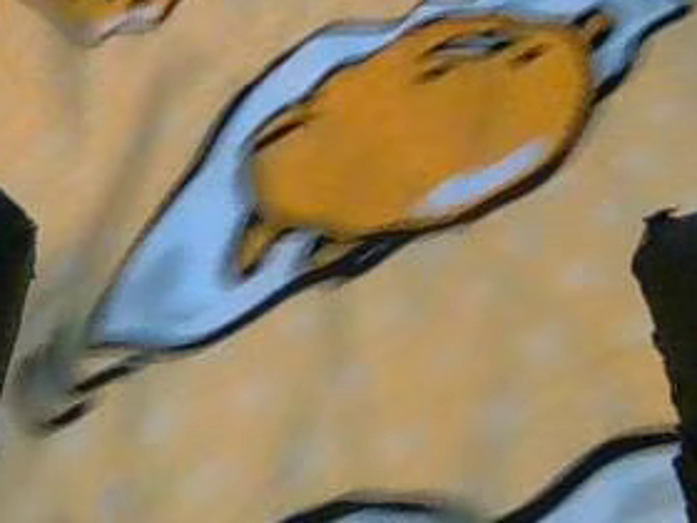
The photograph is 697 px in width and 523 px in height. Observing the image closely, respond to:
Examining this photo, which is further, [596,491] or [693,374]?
[596,491]

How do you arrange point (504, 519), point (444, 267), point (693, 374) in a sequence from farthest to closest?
point (444, 267) > point (504, 519) > point (693, 374)

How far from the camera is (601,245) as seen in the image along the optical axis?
1.056ft

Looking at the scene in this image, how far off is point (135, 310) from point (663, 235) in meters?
0.253

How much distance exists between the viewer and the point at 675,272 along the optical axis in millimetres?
100

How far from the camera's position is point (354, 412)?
0.297 meters

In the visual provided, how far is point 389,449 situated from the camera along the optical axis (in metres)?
0.289

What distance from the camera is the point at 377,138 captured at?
37.1cm

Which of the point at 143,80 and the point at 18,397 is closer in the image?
the point at 18,397

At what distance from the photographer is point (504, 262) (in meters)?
0.323

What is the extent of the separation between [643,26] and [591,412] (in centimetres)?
17.8

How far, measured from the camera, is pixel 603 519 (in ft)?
0.892

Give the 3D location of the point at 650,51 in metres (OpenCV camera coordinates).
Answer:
(0.112, -0.079, 0.385)

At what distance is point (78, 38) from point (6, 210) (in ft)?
1.301

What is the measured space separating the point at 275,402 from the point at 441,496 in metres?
0.056

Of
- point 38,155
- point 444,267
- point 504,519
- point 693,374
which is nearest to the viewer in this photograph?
point 693,374

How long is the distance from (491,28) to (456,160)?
0.081 m

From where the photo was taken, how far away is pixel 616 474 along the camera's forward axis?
10.89 inches

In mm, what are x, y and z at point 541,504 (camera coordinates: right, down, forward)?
(49, 62, 275)

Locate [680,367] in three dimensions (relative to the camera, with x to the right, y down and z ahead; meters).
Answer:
(0.031, 0.010, 0.101)

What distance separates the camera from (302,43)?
1.410ft

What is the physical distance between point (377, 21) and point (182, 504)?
229 millimetres

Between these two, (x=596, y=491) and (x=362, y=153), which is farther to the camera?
(x=362, y=153)
